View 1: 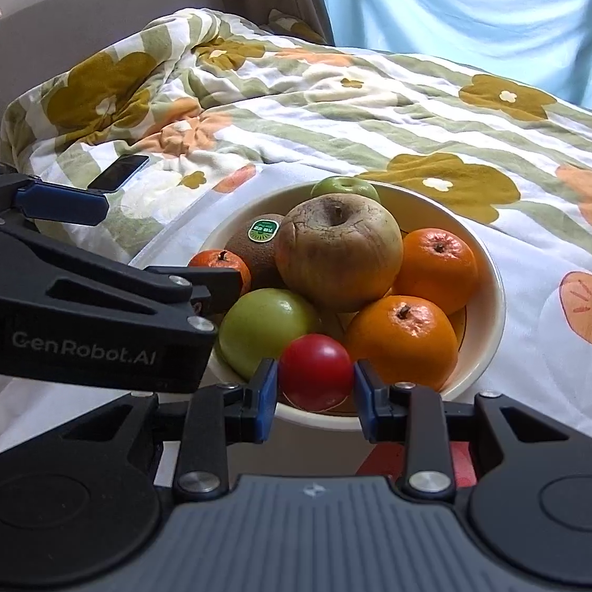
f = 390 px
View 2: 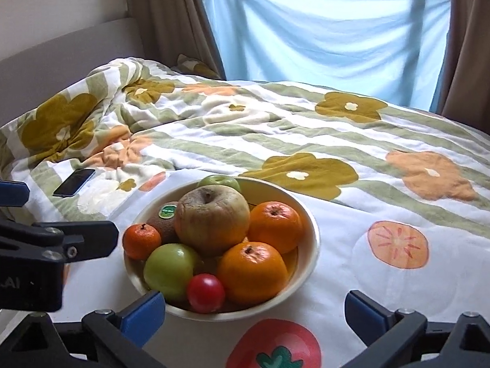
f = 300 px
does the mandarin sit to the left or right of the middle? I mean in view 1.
right

